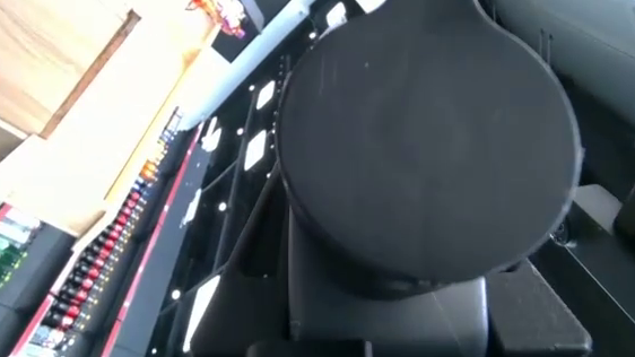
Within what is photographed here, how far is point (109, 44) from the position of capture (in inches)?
23.48

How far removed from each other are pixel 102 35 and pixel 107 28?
0.016 m

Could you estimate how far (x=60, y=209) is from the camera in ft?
2.566

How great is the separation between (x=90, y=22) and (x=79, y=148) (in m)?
0.476

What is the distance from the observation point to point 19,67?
0.603 metres

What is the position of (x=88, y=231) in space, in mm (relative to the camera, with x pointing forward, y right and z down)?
(802, -495, 114)

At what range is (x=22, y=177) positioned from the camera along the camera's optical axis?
2.366 feet

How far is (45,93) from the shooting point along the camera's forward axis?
2.070 ft

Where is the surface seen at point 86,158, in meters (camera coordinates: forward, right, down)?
(0.934, -0.582, -0.050)

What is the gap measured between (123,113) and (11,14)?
628mm

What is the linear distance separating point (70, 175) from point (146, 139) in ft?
0.639

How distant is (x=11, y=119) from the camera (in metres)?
0.651

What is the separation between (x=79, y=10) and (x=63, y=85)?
133 mm

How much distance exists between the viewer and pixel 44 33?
22.76 inches

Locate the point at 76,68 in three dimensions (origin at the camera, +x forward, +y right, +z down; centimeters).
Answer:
(61.1, -39.7, -18.2)

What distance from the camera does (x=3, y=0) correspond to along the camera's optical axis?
0.548 metres

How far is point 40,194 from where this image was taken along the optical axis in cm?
75.4

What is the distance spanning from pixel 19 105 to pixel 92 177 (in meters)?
0.295
